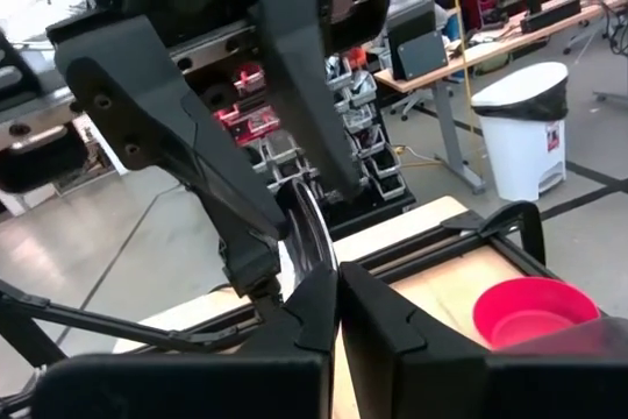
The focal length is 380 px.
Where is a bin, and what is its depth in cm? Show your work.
Position in the image: (520, 105)
Edge pixels: (483, 132), (564, 132)
Size in pixels = 564 - 483 = 81 px
True size: about 39.0 cm
Depth = focal length * true size / size in pixels = 380 * 39.0 / 81 = 183.0 cm
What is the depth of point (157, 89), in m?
0.12
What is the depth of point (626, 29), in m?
2.17
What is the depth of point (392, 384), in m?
0.06
